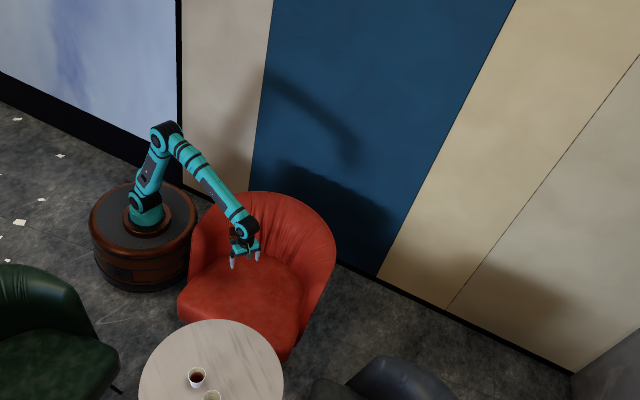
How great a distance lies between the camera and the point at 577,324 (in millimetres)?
2694

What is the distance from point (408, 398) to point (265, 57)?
1833mm

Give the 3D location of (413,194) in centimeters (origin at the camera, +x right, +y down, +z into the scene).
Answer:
(53.4, -3.1, 260.1)

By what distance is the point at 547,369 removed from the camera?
299.6cm

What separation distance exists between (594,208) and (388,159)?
3.409 ft

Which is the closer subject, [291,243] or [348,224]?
[291,243]

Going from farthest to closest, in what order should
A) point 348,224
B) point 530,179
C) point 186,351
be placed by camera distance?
point 348,224, point 530,179, point 186,351

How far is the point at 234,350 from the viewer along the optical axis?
2.073 m

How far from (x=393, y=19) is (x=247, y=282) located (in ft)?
5.025

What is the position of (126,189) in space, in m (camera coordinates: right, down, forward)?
(-1.167, -0.063, 2.745)

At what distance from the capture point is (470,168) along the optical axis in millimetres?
2354

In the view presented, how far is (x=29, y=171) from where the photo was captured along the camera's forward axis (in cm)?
325.3

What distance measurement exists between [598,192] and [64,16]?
3.200 metres

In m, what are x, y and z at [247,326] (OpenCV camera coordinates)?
(-0.345, 0.602, 2.168)

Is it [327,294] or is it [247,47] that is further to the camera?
[327,294]

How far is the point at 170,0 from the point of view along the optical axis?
2.466 meters

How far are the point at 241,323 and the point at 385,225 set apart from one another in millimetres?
1110

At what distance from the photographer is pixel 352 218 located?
290.9cm

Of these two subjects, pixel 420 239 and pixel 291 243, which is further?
pixel 420 239

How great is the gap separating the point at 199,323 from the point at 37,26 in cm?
232.6

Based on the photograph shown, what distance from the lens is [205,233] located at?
2.368 metres

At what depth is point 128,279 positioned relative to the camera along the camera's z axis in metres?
2.604

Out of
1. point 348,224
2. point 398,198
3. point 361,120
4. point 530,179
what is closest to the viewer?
point 530,179
